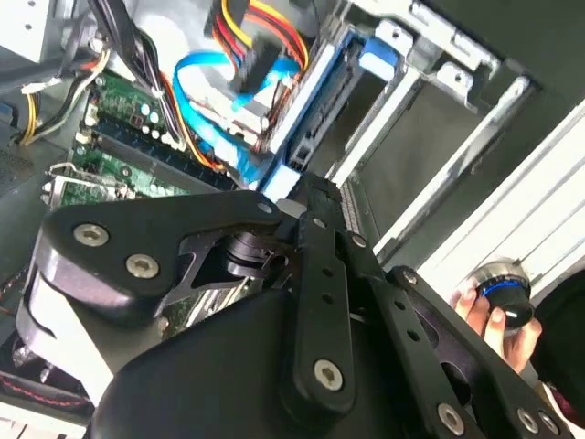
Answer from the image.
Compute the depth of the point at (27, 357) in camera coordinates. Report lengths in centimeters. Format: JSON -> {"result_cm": 32.8}
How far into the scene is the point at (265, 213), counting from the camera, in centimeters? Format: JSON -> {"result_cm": 11.0}
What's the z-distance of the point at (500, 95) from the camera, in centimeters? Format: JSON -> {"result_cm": 16.0}
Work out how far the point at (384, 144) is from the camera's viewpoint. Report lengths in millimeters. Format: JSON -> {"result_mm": 331}
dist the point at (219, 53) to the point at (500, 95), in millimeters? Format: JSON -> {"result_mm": 143}
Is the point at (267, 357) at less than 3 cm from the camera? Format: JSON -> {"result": false}
